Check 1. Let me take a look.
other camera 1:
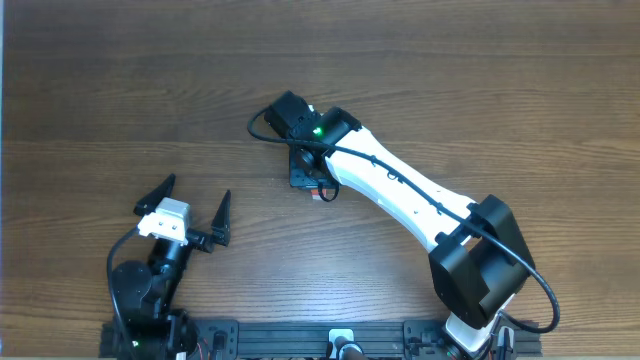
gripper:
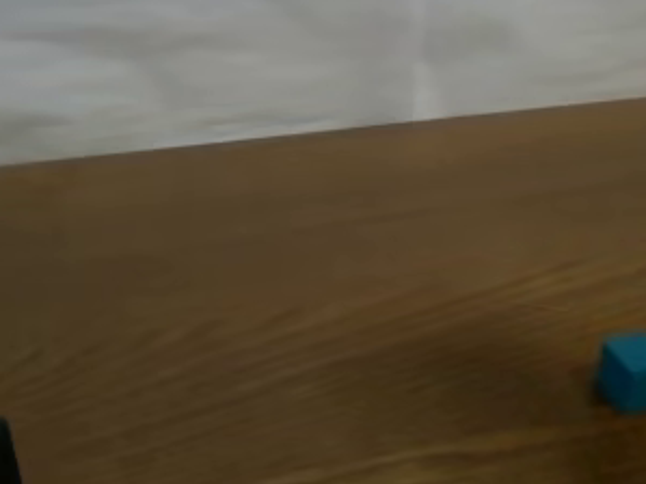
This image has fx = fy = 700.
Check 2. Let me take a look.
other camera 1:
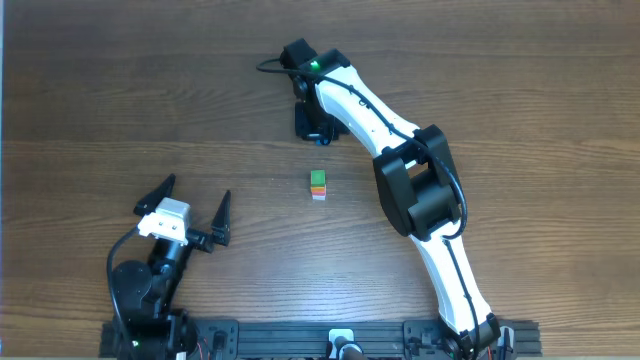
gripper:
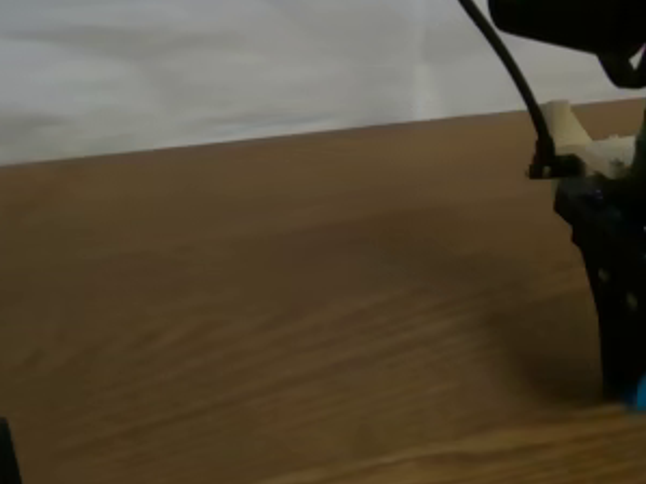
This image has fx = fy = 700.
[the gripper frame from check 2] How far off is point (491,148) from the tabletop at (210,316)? 32.7 centimeters
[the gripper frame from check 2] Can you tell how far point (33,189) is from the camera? 57.0 centimeters
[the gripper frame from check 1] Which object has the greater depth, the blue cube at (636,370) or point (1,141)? Point (1,141)
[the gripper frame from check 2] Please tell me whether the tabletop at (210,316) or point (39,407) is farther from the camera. The tabletop at (210,316)
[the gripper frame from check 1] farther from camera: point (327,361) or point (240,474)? Point (327,361)
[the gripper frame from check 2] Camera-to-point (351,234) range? 50.4 centimeters
